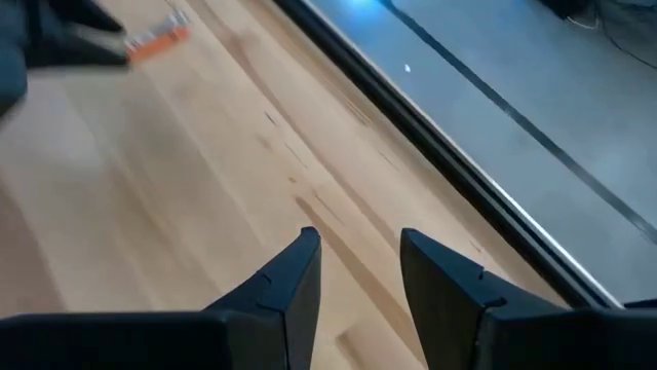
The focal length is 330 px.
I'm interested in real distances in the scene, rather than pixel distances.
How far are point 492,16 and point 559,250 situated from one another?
2.277 meters

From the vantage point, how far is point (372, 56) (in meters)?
1.720

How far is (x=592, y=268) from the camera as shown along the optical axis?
134.1 cm

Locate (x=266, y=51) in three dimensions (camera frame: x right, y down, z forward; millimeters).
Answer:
(-79, -152, 379)

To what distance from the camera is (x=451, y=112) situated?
1626 mm

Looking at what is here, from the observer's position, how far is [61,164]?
0.905 feet

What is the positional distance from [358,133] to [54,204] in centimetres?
26.9

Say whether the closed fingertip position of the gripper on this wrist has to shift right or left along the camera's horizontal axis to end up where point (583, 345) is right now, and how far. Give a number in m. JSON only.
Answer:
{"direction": "right", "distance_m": 0.018}

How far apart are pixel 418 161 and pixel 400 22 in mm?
1836

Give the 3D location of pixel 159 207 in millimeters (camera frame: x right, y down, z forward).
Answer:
(-145, 19, 273)

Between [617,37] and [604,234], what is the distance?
1.634m

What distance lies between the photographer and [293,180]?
1.004 ft

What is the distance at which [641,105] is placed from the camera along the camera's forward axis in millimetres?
1928

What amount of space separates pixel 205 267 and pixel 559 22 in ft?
9.182

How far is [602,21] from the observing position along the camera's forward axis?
90.81 inches

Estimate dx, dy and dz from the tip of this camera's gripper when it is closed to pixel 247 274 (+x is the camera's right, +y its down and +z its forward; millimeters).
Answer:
(-79, 52, 151)

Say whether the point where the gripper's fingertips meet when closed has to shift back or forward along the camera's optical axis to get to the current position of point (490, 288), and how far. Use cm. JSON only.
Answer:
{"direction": "back", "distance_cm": 4.3}

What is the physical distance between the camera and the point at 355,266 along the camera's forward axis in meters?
0.277

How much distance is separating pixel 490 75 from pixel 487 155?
566mm

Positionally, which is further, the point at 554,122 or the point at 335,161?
the point at 554,122

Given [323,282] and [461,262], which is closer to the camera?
[461,262]

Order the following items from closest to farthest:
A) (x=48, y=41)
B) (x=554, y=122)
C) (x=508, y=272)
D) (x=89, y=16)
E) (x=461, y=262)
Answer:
1. (x=461, y=262)
2. (x=48, y=41)
3. (x=89, y=16)
4. (x=508, y=272)
5. (x=554, y=122)

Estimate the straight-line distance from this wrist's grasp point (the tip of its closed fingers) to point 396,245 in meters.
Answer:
0.192

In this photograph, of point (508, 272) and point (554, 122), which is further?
point (554, 122)

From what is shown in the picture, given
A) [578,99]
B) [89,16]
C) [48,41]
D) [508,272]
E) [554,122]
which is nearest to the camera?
[48,41]

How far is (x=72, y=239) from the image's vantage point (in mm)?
250

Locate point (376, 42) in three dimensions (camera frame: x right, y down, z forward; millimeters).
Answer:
(220, -761, 1781)
